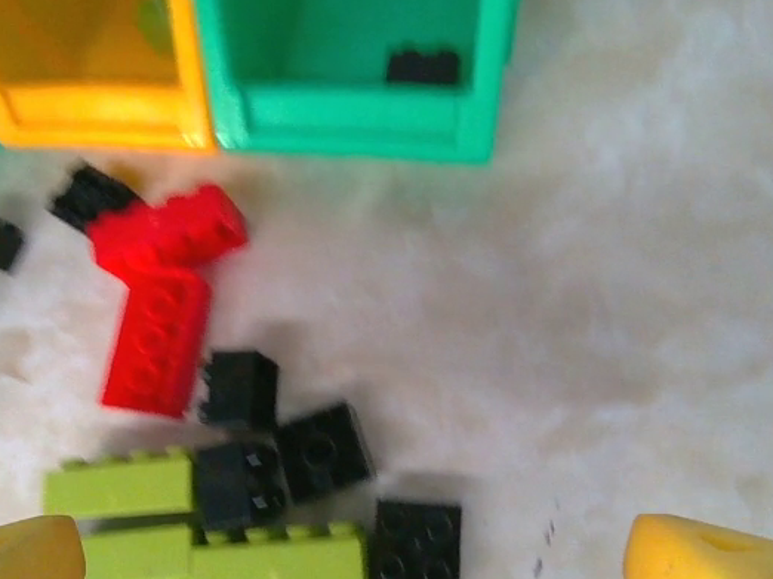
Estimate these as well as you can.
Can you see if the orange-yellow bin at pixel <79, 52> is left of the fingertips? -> Yes.
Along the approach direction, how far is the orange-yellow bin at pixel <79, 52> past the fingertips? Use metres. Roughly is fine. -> That'd be 0.29 metres.
